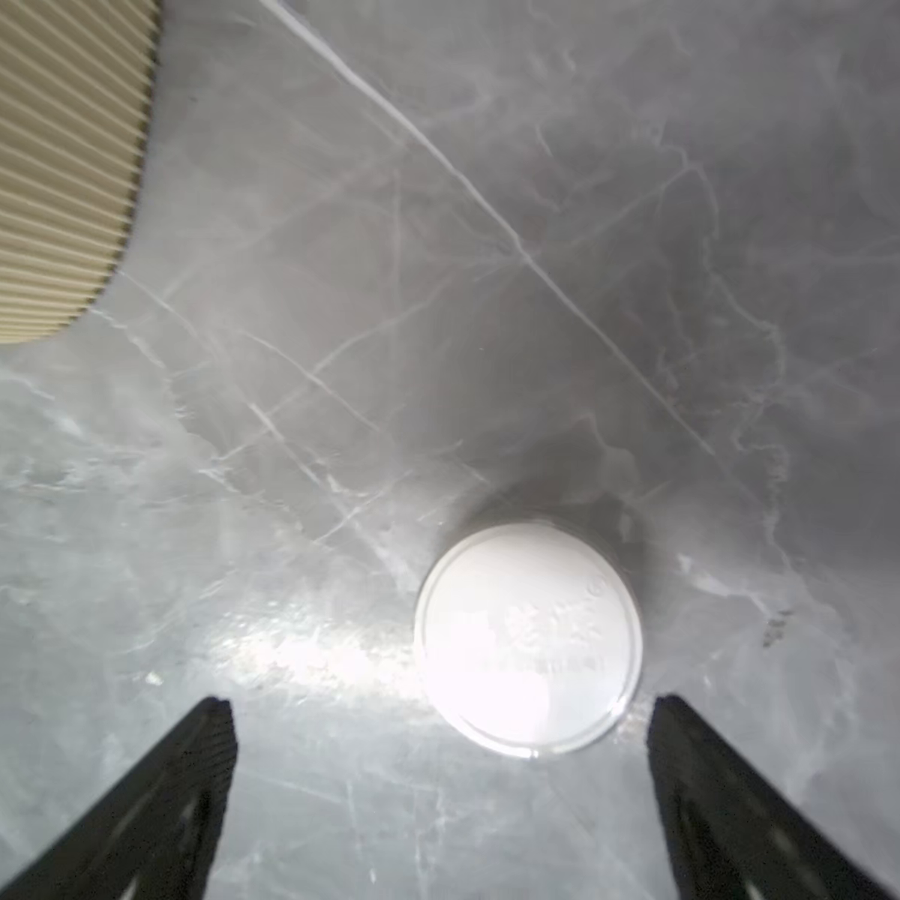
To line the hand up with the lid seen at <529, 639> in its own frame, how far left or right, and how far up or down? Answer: Right 28 millimetres, then down 21 millimetres
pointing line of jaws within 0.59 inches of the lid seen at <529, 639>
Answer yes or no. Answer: No
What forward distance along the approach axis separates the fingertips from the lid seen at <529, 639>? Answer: ~40 millimetres
